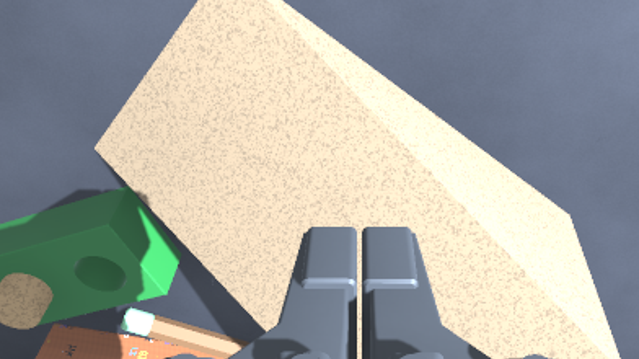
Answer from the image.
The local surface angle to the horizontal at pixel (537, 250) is 90 degrees.
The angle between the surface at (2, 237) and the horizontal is 90 degrees.
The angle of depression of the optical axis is 50 degrees.
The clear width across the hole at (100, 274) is 2.0 centimetres.
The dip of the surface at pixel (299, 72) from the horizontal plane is 24 degrees.
